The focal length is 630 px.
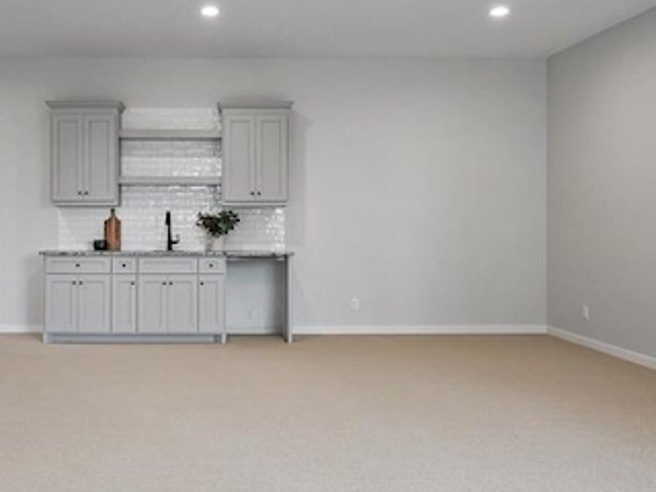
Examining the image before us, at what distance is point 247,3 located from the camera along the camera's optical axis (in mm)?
4955

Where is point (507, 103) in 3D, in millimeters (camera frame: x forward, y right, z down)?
(7180, 1828, -1520)

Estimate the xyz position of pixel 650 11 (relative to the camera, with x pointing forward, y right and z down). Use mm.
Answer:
(5725, 2550, -1920)

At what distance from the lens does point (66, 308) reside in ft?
18.9

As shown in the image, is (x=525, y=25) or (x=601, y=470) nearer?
(x=601, y=470)

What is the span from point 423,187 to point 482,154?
717mm

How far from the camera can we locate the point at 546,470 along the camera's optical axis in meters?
3.14

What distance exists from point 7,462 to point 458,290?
521 cm

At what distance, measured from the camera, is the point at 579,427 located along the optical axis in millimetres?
3873

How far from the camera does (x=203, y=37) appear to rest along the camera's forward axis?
582cm

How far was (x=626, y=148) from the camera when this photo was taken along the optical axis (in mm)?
6022

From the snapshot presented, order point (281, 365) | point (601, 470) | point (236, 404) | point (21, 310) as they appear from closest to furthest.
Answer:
point (601, 470), point (236, 404), point (281, 365), point (21, 310)

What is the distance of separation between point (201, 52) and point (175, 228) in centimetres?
184

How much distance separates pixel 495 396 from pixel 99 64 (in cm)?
487

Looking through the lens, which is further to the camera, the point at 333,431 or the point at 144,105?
the point at 144,105

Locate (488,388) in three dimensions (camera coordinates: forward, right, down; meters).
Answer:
(4.68, 1.06, 0.97)

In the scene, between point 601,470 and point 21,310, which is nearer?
point 601,470

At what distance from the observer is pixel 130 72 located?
6.36 metres

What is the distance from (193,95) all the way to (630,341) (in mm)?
4608

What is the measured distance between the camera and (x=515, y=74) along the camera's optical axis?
7.19 metres

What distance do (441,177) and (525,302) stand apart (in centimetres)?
159

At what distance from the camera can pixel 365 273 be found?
6.90 meters

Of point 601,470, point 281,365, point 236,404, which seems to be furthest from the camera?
point 281,365
